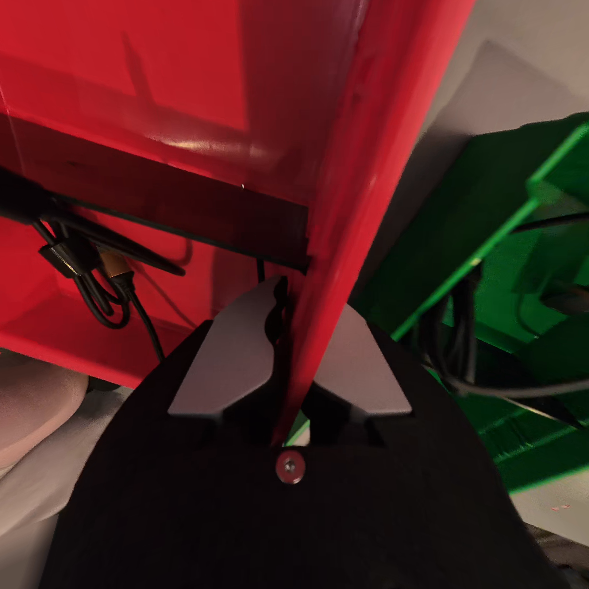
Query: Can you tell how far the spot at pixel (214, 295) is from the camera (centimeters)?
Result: 18.4 cm.
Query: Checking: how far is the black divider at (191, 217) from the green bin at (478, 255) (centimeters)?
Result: 12.2 cm.
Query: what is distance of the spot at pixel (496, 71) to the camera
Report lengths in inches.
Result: 5.8 in.
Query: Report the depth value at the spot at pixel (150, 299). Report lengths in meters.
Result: 0.195 m.
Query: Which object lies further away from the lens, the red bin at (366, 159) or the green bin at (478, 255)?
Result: The green bin.
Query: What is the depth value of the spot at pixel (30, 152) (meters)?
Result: 0.110 m.
